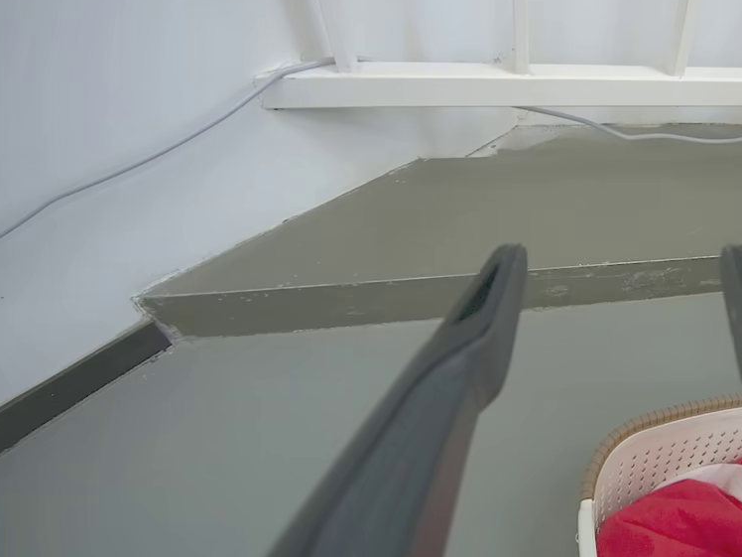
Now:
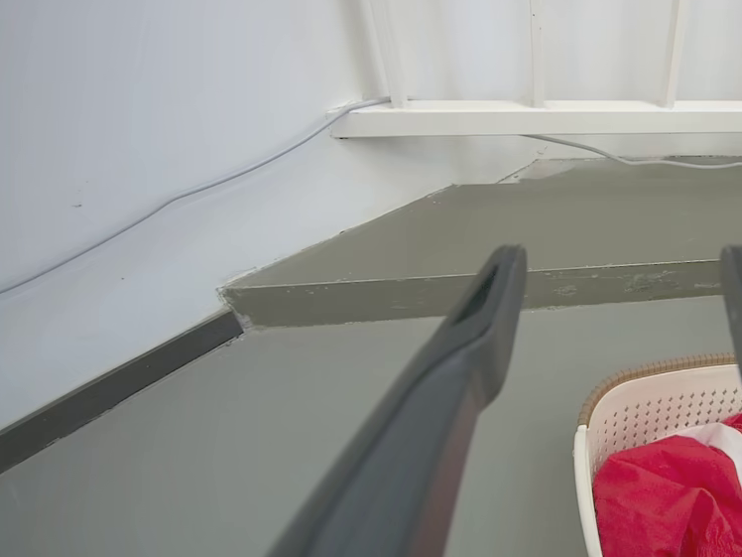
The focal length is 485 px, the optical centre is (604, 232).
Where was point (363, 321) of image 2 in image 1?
[316, 328]
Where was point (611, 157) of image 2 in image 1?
[603, 126]
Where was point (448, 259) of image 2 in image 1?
[415, 256]
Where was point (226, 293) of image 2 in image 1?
[144, 302]
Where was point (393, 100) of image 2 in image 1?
[338, 63]
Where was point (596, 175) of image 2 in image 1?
[587, 147]
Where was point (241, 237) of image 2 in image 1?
[155, 236]
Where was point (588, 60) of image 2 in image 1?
[578, 10]
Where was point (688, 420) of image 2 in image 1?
[703, 459]
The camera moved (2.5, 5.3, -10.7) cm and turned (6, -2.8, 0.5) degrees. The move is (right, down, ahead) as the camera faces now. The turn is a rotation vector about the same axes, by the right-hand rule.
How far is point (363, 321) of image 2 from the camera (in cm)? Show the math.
Same point in image 1: (316, 328)
Lens distortion: small
With the camera's turn undone = (316, 328) rotated by (-6, 2.8, -0.5) degrees = (341, 381)
Shift in y = 381 − 321 = 60 px
Pixels from centre = 381 − 232 = 149 px
Depth = (focal length × move down − pixels from centre × move ahead) / shift = (485 × 5.3 − 149 × (-10.7)) / 60 = (2570.5 − (-1594.3)) / 60 = 4164.8 / 60 = 69.4 cm
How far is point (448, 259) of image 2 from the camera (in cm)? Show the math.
Same point in image 1: (415, 256)
Lens distortion: small
With the camera's turn undone = (415, 256) rotated by (-6, 2.8, -0.5) degrees = (440, 308)
Shift in y = 308 − 259 = 49 px
Pixels from centre = 308 − 232 = 76 px
Depth = (focal length × move down − pixels from centre × move ahead) / shift = (485 × 5.3 − 76 × (-10.7)) / 49 = (2570.5 − (-813.2)) / 49 = 3383.7 / 49 = 69.1 cm
